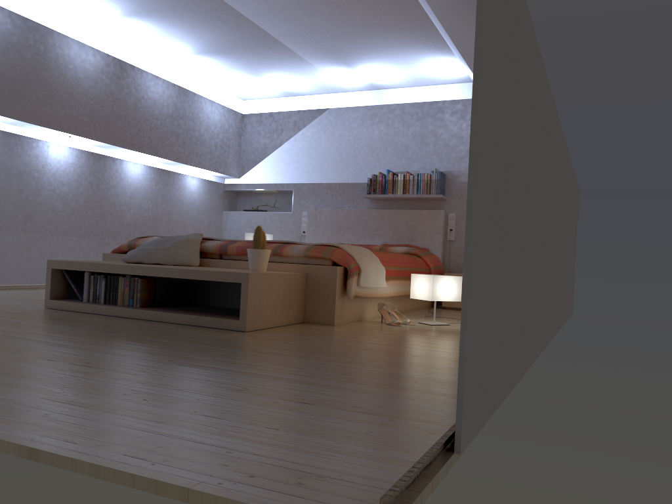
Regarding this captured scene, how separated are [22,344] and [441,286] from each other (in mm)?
2459

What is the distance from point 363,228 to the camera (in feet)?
21.7

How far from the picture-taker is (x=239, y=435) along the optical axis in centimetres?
128

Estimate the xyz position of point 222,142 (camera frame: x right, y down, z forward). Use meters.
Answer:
(-1.38, -1.33, 7.10)

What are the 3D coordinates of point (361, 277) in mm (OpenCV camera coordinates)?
(159, 159, 3671)

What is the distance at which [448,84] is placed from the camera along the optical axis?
6.36 meters

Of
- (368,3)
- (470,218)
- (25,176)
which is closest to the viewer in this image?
(470,218)

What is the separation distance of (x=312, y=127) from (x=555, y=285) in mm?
4262

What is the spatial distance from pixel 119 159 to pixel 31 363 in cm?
435

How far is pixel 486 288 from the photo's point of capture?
142 cm

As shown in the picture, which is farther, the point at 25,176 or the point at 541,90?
the point at 25,176

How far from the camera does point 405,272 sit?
14.8 feet

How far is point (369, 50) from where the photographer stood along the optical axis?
5479 millimetres

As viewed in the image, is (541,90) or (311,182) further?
(311,182)

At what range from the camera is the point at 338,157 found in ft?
22.6

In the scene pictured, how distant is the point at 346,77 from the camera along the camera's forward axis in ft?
20.7

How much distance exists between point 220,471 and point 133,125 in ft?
17.4

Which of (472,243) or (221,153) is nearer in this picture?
(472,243)

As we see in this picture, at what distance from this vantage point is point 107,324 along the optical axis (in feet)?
9.92

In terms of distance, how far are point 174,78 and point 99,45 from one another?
1024 millimetres

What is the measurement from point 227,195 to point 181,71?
69.6 inches

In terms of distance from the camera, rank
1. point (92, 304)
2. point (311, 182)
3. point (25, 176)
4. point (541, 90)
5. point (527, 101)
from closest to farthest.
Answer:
point (527, 101) < point (541, 90) < point (92, 304) < point (25, 176) < point (311, 182)

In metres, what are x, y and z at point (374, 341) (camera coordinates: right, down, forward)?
(0.19, 0.45, 2.91)
